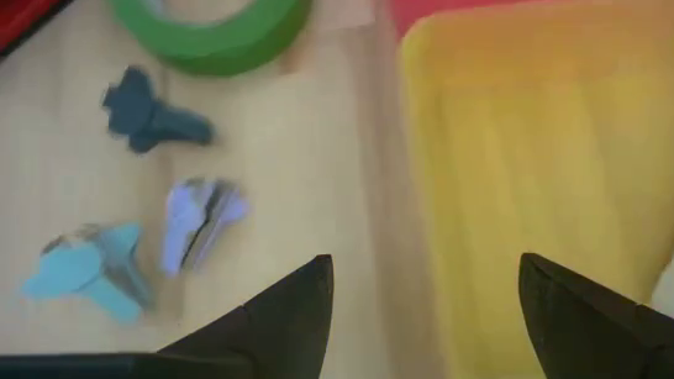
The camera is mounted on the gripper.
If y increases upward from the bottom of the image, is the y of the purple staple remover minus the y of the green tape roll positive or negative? negative
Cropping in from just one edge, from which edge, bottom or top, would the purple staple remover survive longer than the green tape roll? top
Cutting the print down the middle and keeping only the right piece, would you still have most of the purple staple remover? no
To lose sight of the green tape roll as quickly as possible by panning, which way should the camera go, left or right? right
